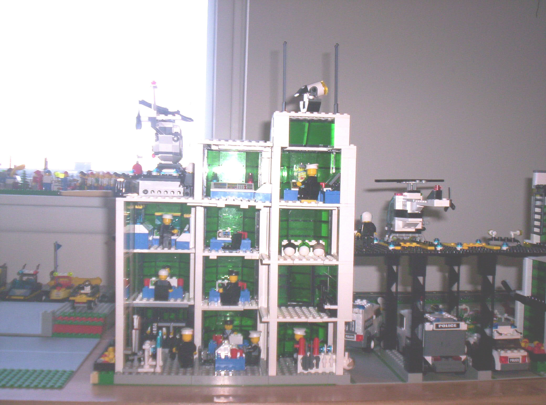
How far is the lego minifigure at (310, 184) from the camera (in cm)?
63.4
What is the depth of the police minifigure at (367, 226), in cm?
69.9
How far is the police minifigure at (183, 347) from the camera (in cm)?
63.7
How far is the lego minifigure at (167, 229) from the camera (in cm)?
68.4
